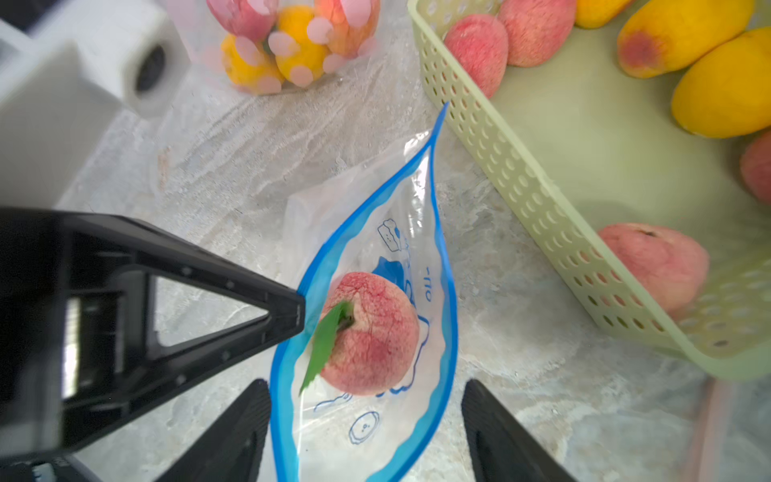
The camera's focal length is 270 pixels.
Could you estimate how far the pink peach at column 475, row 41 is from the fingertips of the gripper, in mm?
254 millimeters
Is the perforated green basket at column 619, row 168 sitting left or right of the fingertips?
right
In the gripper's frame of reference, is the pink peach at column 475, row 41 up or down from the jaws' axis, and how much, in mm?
up 126 millimeters
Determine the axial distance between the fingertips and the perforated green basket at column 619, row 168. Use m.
0.173 meters
